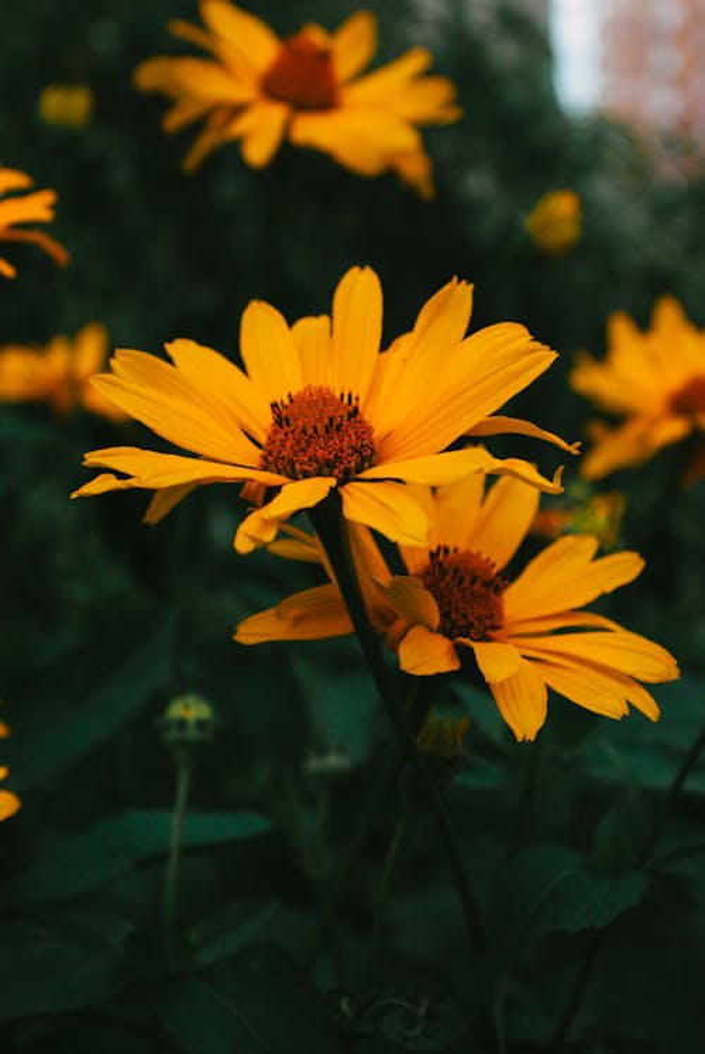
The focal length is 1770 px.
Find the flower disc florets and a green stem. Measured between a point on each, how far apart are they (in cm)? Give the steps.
Flower disc florets: at (319, 436), depth ~ 26.1 cm
Green stem: at (391, 694), depth ~ 25.5 cm
Difference in the image plane ~ 3.9 cm
Depth difference = 26.1 - 25.5 = 0.6 cm
Straight-line distance = sqrt(difference in the image plane**2 + depth difference**2) = sqrt(3.9**2 + 0.6**2) = 3.9 cm
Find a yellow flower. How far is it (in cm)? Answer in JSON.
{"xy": [327, 411], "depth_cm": 26.9}
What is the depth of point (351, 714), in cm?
37.9
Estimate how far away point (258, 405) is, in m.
0.28
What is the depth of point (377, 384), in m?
0.28
